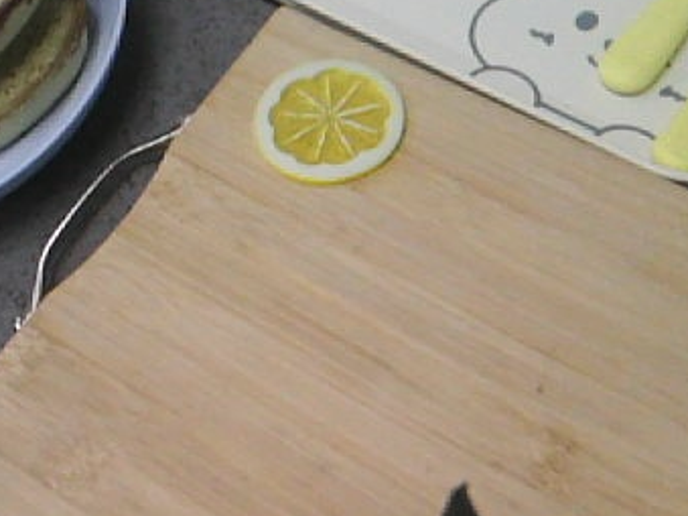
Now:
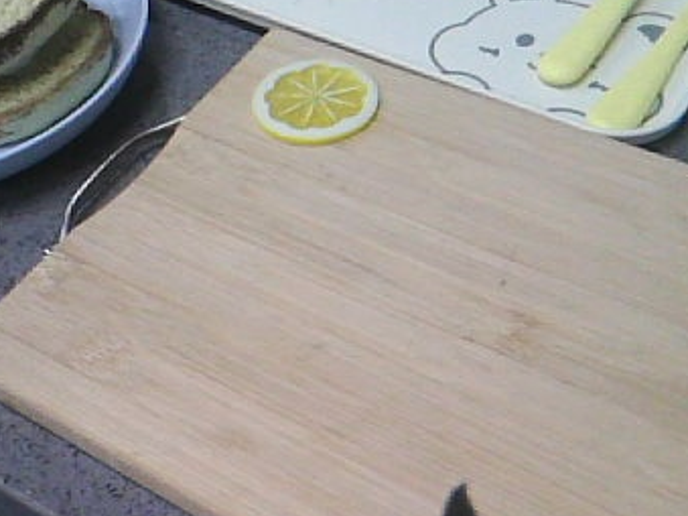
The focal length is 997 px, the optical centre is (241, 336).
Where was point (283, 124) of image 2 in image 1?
[289, 157]
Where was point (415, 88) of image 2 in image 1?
[447, 102]
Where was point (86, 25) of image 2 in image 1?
[55, 7]
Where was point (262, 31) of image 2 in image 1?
[268, 2]
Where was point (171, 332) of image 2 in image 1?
[159, 441]
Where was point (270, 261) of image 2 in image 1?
[272, 347]
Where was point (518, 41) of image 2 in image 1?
[578, 22]
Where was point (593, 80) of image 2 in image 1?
[666, 84]
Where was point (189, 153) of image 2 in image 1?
[179, 192]
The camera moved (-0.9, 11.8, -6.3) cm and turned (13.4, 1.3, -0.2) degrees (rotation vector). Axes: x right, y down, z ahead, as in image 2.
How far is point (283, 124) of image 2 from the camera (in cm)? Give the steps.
Match in image 1: (289, 157)
Lens distortion: small
Corrected for the turn = (289, 157) rotated by (-13.4, -1.3, 0.2) degrees = (266, 392)
Shift in y = 392 - 124 = 268 px
Pixels from centre = 392 - 336 = 56 px
Depth = (focal length × move down - pixels from centre × move ahead) / shift = (997 × 11.8 - 56 × (-6.3)) / 268 = (11764.6 - (-352.8)) / 268 = 12117.4 / 268 = 45.2 cm
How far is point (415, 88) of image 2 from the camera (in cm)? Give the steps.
Match in image 1: (447, 102)
Lens distortion: small
Corrected for the turn = (447, 102) rotated by (-13.4, -1.3, 0.2) degrees = (419, 340)
Shift in y = 340 - 88 = 252 px
Pixels from centre = 340 - 336 = 4 px
Depth = (focal length × move down - pixels from centre × move ahead) / shift = (997 × 11.8 - 4 × (-6.3)) / 252 = (11764.6 - (-25.2)) / 252 = 11789.8 / 252 = 46.8 cm
